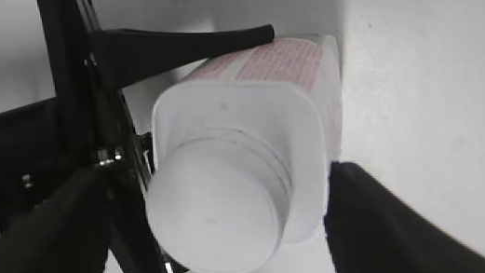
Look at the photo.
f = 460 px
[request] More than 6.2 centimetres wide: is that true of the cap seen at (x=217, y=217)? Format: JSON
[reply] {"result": false}
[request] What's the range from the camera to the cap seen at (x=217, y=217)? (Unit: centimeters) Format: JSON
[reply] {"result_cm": 11.4}
